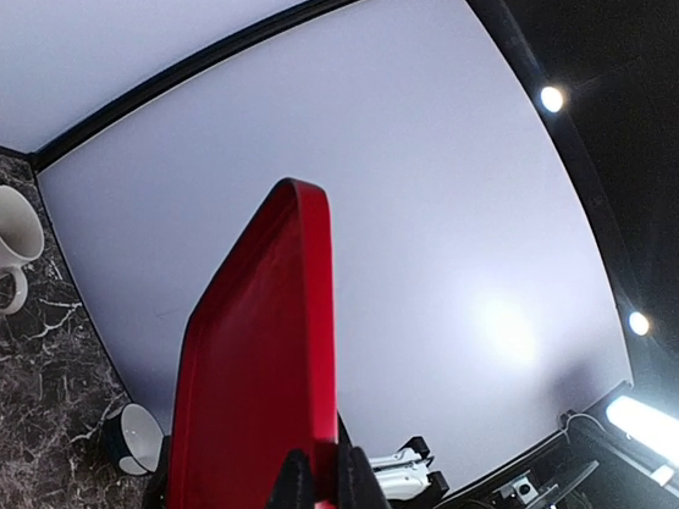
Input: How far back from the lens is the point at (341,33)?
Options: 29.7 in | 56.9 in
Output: 29.7 in
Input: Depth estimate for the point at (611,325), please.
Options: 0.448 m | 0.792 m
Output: 0.792 m
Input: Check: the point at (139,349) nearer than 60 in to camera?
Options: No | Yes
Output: Yes
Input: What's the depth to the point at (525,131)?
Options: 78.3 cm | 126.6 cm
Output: 78.3 cm
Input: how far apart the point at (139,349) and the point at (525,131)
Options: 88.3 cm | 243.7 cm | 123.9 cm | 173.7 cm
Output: 88.3 cm
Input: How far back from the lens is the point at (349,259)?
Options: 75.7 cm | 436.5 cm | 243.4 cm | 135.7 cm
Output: 75.7 cm
